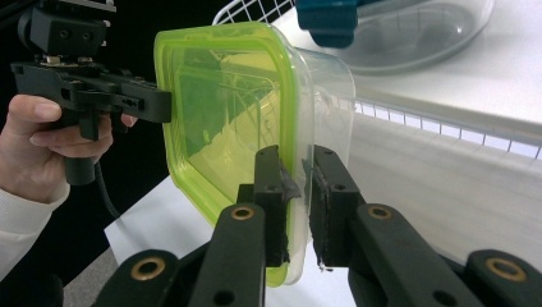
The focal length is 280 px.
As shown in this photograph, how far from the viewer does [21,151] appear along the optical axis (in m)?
0.23

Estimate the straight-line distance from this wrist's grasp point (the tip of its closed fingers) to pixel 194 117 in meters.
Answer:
0.11

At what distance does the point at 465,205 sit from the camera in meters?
0.31

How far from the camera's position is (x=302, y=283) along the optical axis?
0.33m

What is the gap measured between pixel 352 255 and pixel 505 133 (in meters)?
0.14

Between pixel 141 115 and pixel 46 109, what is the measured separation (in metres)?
0.06

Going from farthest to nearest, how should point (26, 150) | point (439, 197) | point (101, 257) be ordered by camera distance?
1. point (101, 257)
2. point (439, 197)
3. point (26, 150)

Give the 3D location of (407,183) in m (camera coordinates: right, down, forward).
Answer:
(0.173, 0.038, 0.351)

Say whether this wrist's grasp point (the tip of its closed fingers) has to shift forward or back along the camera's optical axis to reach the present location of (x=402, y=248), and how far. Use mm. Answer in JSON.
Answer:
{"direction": "back", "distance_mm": 56}

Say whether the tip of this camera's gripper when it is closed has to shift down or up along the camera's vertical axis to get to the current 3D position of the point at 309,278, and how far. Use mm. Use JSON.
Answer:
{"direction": "down", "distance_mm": 144}

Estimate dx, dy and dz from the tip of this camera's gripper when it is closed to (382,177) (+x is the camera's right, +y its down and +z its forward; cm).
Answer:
(14.1, 2.5, 25.9)

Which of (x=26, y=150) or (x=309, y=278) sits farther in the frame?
(x=309, y=278)

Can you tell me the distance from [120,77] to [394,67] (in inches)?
8.69

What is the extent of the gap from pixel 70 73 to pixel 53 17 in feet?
0.13

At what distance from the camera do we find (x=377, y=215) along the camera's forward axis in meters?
0.07

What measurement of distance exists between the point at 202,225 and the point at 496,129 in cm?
40.5

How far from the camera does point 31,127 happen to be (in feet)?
0.70

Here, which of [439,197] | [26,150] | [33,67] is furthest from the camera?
[439,197]

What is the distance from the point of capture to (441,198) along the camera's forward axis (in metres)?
0.32

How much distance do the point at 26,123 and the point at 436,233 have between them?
0.39m

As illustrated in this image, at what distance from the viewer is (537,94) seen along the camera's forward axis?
5.87 inches

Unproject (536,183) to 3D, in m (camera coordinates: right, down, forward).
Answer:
(0.282, 0.032, 0.293)

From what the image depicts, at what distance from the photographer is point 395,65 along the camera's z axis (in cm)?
20.7

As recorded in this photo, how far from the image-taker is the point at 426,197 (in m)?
0.33

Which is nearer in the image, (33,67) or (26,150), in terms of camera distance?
(33,67)

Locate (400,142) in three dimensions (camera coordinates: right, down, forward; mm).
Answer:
(186, -15, 397)
